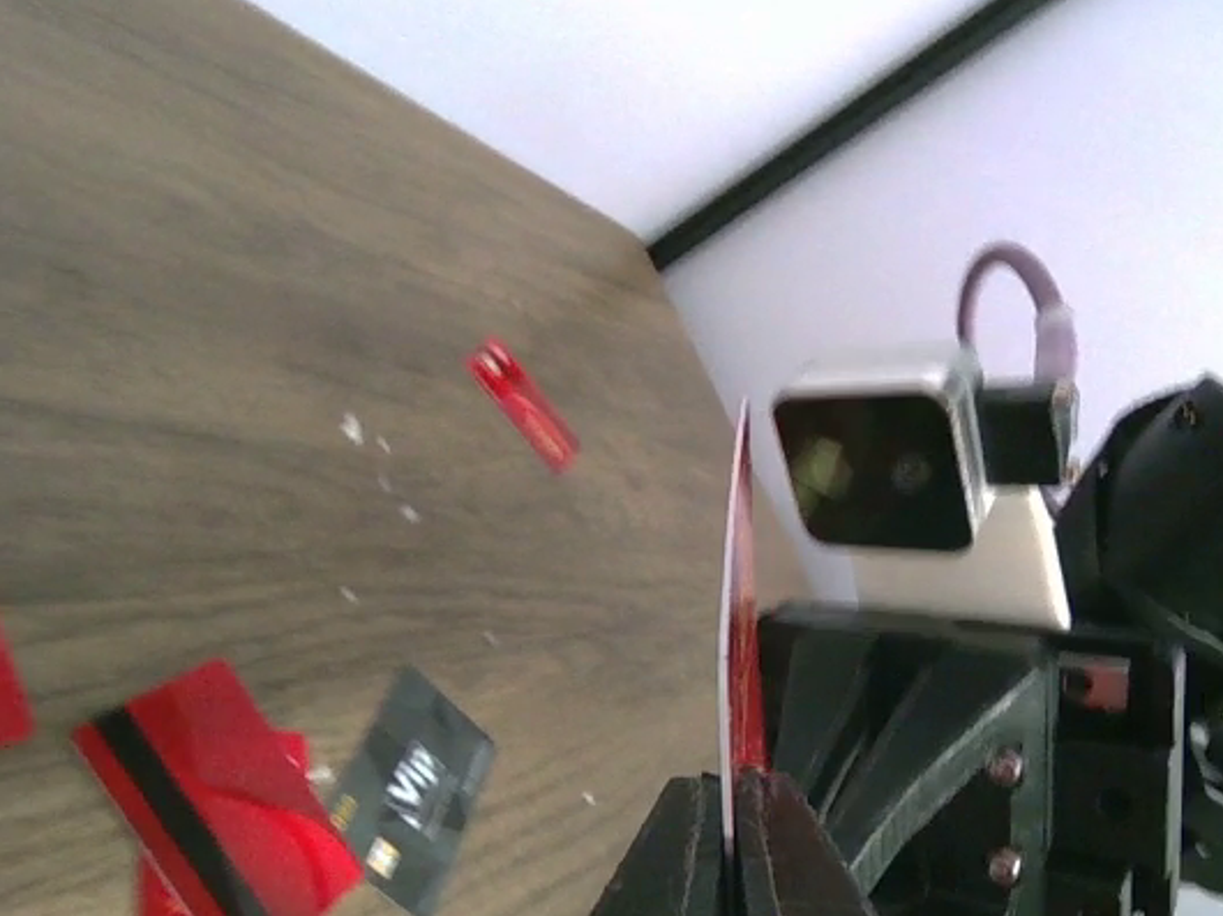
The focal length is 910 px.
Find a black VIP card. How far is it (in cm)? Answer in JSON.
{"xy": [409, 785], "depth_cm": 32.9}
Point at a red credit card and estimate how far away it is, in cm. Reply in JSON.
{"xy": [497, 370], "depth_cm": 53.7}
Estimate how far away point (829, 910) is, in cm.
6.3
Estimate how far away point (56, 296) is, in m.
0.30
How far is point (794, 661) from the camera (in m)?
0.20
